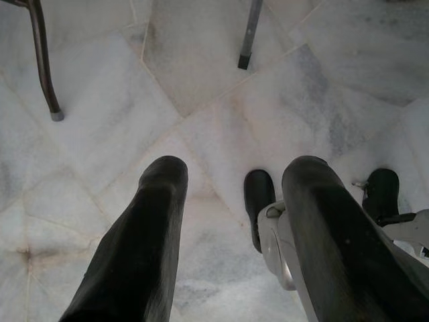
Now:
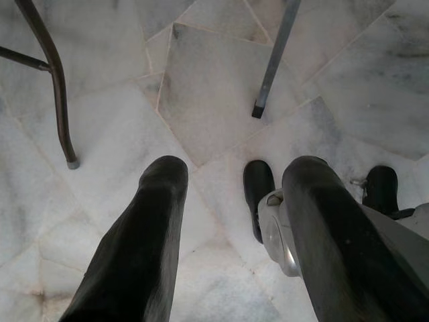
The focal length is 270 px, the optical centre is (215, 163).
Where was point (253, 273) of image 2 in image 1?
[241, 225]
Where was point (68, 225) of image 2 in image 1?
[53, 179]
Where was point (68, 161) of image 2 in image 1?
[52, 112]
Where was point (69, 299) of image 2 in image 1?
[55, 256]
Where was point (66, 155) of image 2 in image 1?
[50, 106]
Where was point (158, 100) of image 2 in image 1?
[143, 50]
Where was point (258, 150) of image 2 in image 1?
[245, 99]
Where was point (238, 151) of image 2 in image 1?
[224, 101]
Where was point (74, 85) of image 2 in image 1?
[57, 36]
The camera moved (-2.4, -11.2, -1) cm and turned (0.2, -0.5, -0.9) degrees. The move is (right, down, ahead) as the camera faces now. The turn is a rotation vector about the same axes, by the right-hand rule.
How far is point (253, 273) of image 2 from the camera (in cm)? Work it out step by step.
In image 1: (241, 225)
Lens distortion: small
With the camera's turn undone = (241, 225) rotated by (-0.2, 0.5, 0.9) degrees = (242, 226)
Shift in y = 226 − 273 = -47 px
Pixels from centre = 226 − 163 = 63 px
Depth = (focal length × move down − pixels from centre × move ahead) ÷ shift = (270 × (-11.2) − 63 × (-1)) ÷ (-47) = (-3024 − (-63)) ÷ (-47) = -2961 ÷ (-47) = 63.0 cm
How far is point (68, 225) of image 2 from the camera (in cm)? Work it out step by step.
In image 1: (53, 179)
Lens distortion: small
With the camera's turn undone = (53, 179) rotated by (-0.2, 0.5, 0.9) degrees = (56, 177)
Shift in y = 177 − 225 = -48 px
Pixels from centre = 177 − 163 = 14 px
Depth = (focal length × move down − pixels from centre × move ahead) ÷ shift = (270 × (-11.2) − 14 × (-1)) ÷ (-48) = (-3024 − (-14)) ÷ (-48) = -3010 ÷ (-48) = 62.7 cm
